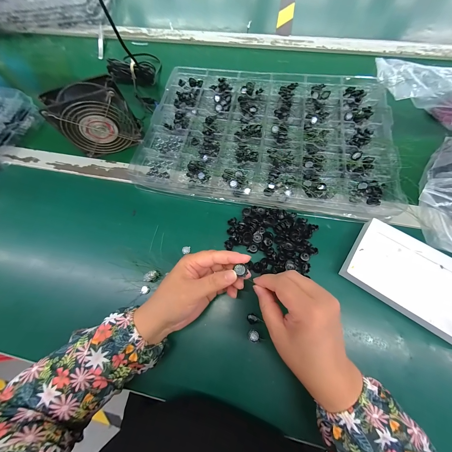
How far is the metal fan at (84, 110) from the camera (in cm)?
36.7
